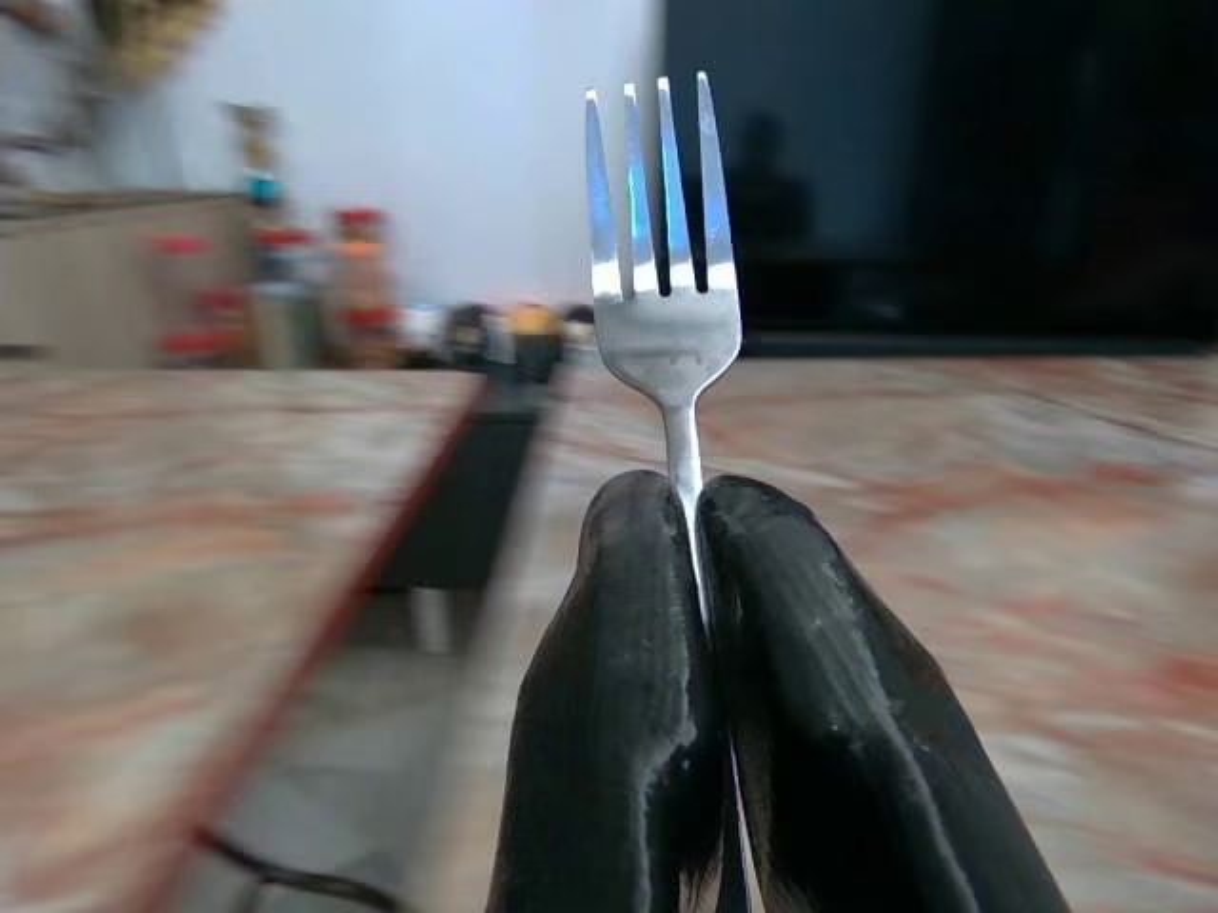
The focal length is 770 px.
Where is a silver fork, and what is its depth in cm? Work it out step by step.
Location: (670, 343)
Edge pixels: (602, 356), (738, 343)
Apparent size = √((738 − 602)² + (356 − 343)²) = 137 px
Physical size ≈ 2.1 cm
Distance = focal length × physical size / apparent size = 770 × 2.1 / 137 = 11.8 cm
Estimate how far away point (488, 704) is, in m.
0.343
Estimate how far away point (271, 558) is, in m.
0.473
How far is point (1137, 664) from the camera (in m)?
0.364
